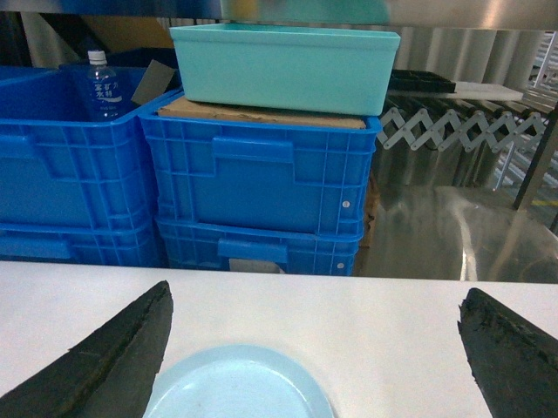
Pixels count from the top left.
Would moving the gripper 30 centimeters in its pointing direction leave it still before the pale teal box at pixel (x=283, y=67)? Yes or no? yes
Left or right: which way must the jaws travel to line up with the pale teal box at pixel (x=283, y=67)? left
